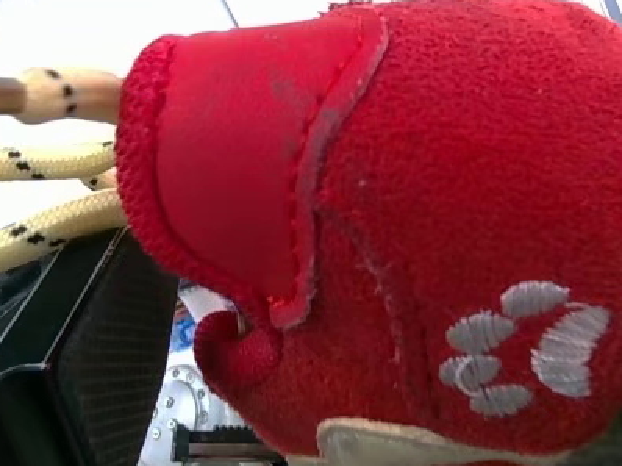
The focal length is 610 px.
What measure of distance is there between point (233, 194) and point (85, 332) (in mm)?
23

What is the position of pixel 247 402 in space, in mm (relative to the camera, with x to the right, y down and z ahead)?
(-8, 20, 76)

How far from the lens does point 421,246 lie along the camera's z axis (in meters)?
0.059

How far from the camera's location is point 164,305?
3.42 inches

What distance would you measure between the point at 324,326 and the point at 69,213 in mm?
34

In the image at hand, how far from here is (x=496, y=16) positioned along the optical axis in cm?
6.0

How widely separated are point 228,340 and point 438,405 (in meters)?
0.026

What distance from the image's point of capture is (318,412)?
0.245 ft

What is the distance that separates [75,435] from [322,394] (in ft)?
0.089

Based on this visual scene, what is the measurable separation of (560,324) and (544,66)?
0.026m

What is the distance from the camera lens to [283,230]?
0.206 feet

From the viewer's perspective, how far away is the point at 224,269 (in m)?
0.067

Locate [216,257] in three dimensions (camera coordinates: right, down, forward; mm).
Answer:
(-10, 2, 66)

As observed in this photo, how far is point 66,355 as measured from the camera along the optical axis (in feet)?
0.215

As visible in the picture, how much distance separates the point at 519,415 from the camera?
66 millimetres

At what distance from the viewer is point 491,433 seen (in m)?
0.068

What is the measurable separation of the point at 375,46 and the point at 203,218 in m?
0.025

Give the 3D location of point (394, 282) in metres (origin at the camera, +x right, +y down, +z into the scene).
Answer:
(0.008, 0.005, 0.061)
